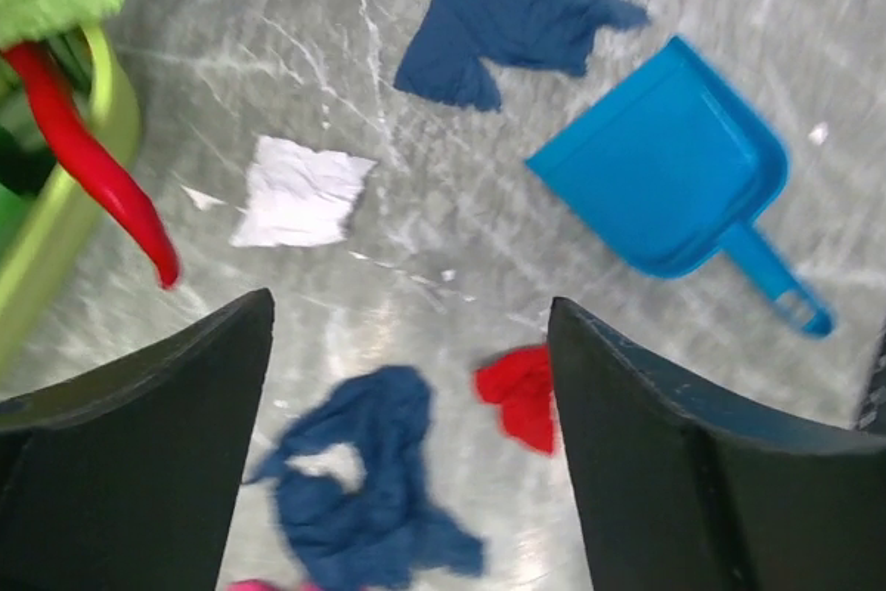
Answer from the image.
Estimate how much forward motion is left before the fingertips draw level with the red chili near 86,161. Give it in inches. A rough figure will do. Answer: 4 in.
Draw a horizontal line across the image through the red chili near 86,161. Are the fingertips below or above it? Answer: Below.
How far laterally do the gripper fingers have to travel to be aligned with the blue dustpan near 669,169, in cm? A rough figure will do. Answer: Right by 15 cm.
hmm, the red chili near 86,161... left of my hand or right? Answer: Left.
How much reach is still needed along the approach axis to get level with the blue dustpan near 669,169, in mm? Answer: 178 mm.
